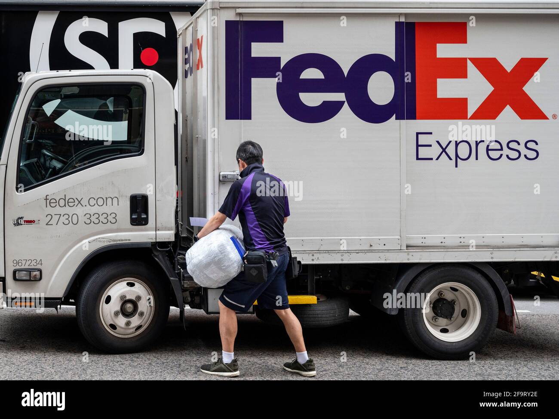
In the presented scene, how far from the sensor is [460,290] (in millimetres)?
5523

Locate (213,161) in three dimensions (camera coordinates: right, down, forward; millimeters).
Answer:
(-583, -421, 5160)

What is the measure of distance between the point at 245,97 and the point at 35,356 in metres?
3.05

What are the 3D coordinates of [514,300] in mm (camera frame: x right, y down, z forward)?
(3700, 1432, 9250)

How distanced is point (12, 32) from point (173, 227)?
6.93m

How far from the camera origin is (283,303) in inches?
191

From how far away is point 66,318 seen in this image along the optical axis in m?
7.08

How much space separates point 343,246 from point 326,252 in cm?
16

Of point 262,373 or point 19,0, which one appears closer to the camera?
point 262,373

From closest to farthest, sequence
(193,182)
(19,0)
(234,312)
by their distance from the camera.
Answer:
(234,312) < (193,182) < (19,0)

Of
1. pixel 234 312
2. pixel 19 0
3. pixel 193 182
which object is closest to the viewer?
pixel 234 312

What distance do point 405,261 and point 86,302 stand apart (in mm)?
2856

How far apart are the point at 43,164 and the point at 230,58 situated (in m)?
1.89

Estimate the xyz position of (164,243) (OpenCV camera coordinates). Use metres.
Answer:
(-1.05, 0.31, 5.36)

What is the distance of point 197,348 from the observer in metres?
5.81

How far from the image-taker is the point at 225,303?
4.80 metres

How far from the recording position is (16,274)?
5.14 m

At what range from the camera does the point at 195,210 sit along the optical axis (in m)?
5.71

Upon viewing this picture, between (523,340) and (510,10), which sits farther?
(523,340)

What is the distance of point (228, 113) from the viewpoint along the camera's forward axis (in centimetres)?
518

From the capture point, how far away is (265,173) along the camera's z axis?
477 centimetres

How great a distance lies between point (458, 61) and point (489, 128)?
0.67 meters
